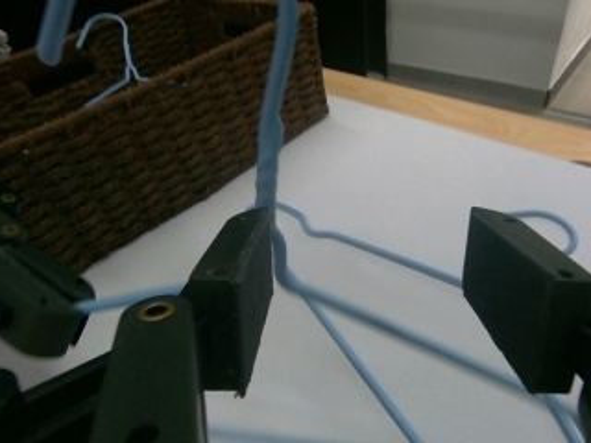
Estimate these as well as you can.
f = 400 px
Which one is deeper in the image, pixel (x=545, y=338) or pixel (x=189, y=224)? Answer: Pixel (x=189, y=224).
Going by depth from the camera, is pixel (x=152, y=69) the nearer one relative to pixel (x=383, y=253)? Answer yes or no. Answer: No.
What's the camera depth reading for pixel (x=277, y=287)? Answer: 0.305 metres.
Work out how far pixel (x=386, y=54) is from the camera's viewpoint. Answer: 1.972 metres.
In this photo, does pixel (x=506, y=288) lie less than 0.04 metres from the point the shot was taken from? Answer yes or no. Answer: No.
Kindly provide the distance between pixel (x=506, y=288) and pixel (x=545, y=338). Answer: 0.014 metres.
